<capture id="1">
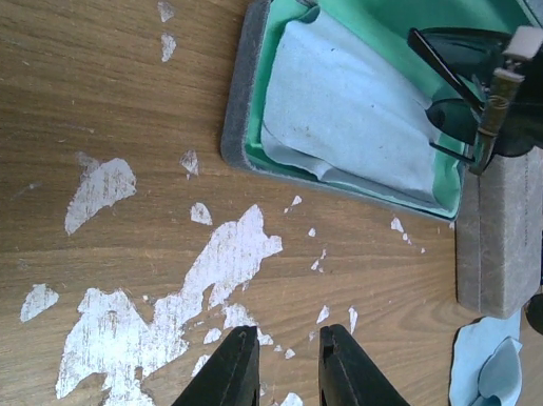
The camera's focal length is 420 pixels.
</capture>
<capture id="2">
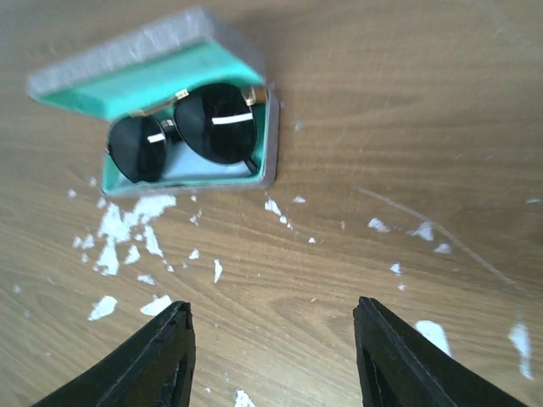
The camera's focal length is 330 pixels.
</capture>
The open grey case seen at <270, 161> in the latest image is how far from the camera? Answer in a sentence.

The open grey case seen at <270, 161> in the latest image lies at roughly 20.9 centimeters from the camera.

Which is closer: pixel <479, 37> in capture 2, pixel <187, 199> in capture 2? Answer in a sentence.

Weighing pixel <479, 37> in capture 2 against pixel <187, 199> in capture 2 for camera distance, the nearer is pixel <479, 37> in capture 2.

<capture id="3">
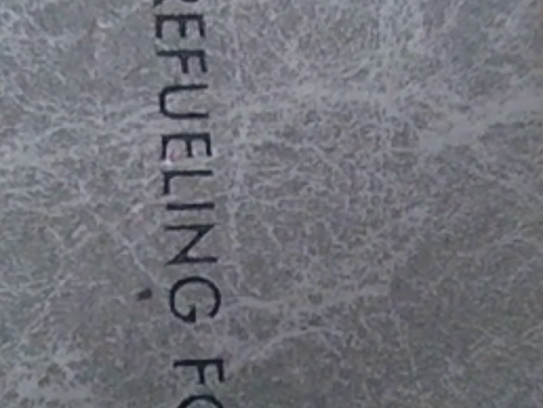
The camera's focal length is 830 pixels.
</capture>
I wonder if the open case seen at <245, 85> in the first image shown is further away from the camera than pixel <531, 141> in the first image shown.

No.

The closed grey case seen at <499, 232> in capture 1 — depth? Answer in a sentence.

From the lens, the closed grey case seen at <499, 232> in capture 1 is about 25.2 centimeters away.

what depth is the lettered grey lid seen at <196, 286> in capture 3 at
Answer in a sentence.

The estimated depth of the lettered grey lid seen at <196, 286> in capture 3 from the camera is 7.3 centimeters.

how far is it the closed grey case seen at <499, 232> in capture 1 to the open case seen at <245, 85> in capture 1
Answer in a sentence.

Going straight from the closed grey case seen at <499, 232> in capture 1 to the open case seen at <245, 85> in capture 1 covers 19.6 centimeters.

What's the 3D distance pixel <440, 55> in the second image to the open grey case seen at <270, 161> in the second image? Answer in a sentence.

Pixel <440, 55> in the second image and the open grey case seen at <270, 161> in the second image sit about 11.2 centimeters from each other.

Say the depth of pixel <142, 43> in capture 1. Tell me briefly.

The depth of pixel <142, 43> in capture 1 is 13.2 centimeters.

